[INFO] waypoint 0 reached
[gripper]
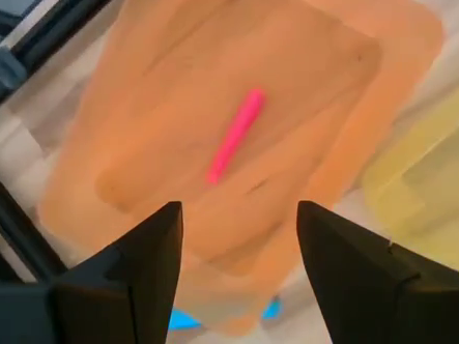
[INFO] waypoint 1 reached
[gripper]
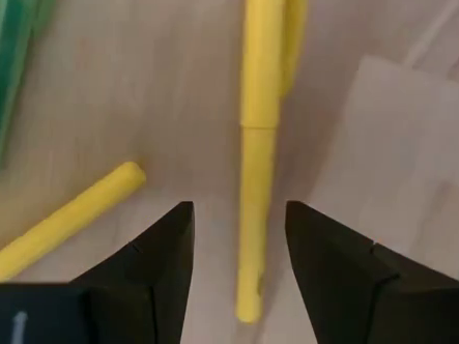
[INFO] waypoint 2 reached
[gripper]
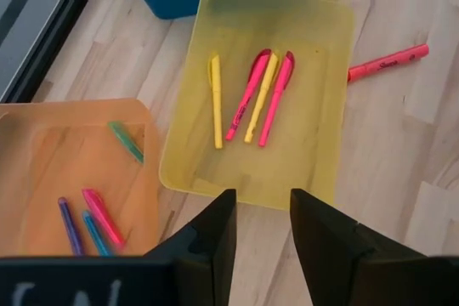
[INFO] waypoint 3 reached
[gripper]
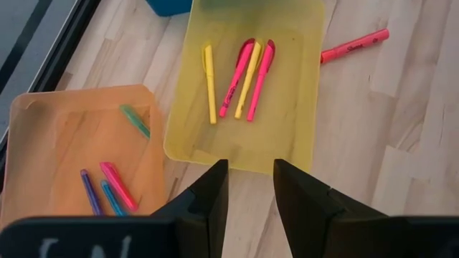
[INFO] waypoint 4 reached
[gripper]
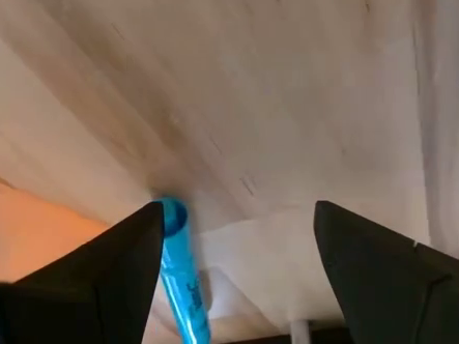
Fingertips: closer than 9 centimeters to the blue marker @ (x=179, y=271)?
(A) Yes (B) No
A

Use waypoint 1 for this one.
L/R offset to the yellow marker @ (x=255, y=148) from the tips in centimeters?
Right 0.4 centimeters.

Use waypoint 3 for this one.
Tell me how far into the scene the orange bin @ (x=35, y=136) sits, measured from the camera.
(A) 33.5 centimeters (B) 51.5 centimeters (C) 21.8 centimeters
A

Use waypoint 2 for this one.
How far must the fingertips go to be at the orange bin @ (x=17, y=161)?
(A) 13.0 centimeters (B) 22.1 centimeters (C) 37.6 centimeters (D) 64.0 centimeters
C

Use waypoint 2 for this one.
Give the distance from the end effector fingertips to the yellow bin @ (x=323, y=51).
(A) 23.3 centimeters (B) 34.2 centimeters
B

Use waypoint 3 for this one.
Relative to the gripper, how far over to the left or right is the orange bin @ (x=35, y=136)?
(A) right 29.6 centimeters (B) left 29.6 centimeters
B

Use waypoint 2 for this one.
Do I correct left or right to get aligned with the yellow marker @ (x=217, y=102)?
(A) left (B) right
A

